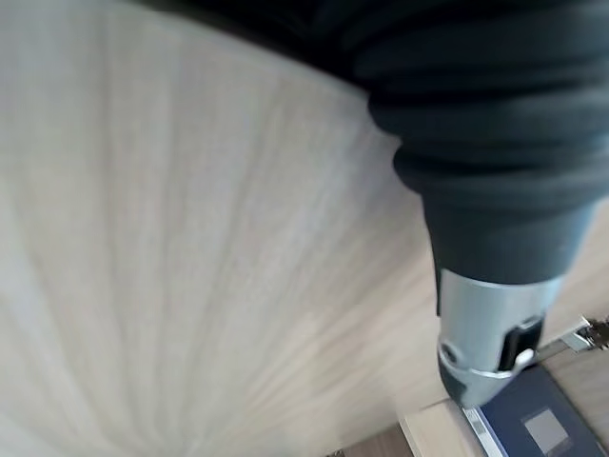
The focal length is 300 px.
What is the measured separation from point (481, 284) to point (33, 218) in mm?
102

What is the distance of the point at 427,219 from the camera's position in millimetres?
69

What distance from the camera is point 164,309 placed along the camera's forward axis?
0.333 ft

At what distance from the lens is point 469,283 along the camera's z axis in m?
0.066

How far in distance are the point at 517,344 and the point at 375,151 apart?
5.9 cm

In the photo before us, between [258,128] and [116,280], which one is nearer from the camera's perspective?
[258,128]

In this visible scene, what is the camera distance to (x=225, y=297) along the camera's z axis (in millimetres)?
105

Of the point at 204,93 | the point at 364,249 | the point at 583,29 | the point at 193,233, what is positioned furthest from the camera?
the point at 364,249

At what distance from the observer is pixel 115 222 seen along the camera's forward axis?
7.3cm

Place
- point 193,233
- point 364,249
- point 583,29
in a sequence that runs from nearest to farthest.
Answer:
point 583,29 → point 193,233 → point 364,249

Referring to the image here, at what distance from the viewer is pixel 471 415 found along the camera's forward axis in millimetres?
442

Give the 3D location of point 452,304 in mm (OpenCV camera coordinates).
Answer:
(35, 15, 74)

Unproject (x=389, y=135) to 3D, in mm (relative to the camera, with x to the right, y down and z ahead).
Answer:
(18, -25, 69)

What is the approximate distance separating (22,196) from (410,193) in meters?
0.097

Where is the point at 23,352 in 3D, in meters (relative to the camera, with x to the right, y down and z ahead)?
(-0.100, 0.038, 0.101)

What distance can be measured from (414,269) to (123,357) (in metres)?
0.122

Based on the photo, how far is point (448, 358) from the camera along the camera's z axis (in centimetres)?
7.9

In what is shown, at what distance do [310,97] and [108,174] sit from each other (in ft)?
0.154

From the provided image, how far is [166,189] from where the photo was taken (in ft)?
0.230

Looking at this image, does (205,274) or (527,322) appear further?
(205,274)

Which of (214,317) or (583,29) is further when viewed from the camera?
(214,317)

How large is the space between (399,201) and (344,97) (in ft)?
0.123

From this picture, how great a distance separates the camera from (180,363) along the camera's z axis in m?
0.130
